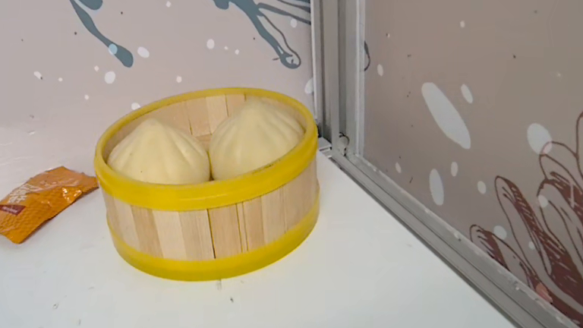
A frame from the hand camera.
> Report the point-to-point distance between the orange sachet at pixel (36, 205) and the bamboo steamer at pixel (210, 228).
18.1 centimeters.
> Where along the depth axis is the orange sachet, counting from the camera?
42.7 centimeters.
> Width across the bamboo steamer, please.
14.8 centimeters.
